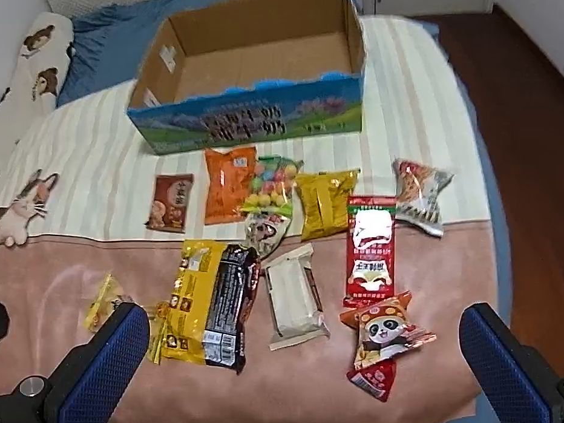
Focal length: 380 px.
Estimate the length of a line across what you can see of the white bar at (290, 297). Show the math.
True size ≈ 11.1 cm
Opposite edges: (282, 254), (300, 344)
Size in pixels = √((300 - 282)² + (344 - 254)²) = 92 px
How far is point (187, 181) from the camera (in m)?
0.531
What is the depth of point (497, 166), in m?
1.393
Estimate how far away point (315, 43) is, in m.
0.637
